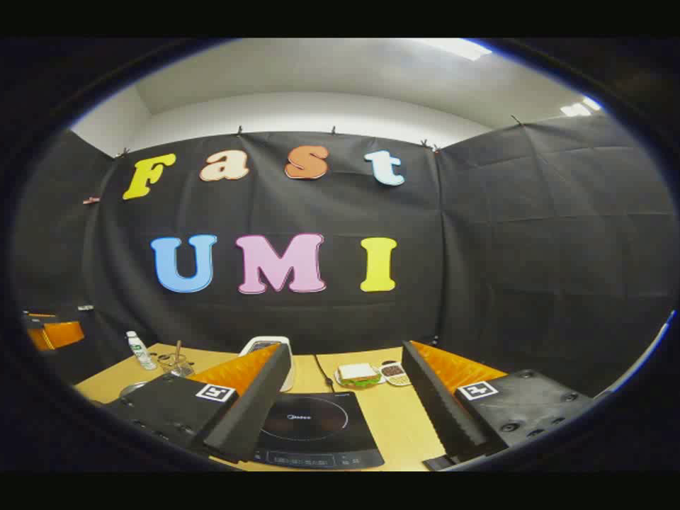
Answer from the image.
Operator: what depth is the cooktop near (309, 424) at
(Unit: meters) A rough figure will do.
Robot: 0.27 m.
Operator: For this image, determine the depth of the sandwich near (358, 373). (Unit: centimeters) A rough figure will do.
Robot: 49 cm.
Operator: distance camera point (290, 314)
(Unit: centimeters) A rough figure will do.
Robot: 75 cm.
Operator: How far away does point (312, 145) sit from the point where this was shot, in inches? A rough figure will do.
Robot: 31 in.
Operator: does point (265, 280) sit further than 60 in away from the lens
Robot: No.
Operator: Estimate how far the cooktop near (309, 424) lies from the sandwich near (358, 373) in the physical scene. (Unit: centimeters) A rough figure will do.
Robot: 24 cm.
